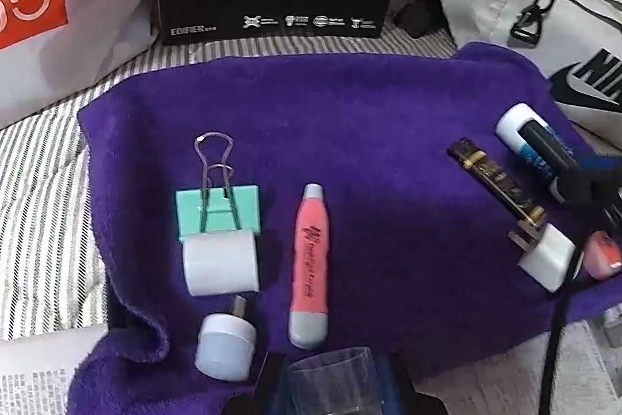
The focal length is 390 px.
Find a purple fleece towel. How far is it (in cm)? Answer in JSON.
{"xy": [425, 275], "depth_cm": 20.3}
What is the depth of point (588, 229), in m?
0.24
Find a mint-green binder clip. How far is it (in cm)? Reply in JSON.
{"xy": [229, 207], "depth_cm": 18.6}
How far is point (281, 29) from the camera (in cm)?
30.2
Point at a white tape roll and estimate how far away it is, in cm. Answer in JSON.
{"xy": [221, 261], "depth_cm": 15.9}
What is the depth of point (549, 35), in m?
0.26
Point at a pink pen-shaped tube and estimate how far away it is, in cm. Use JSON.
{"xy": [309, 306], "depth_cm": 17.0}
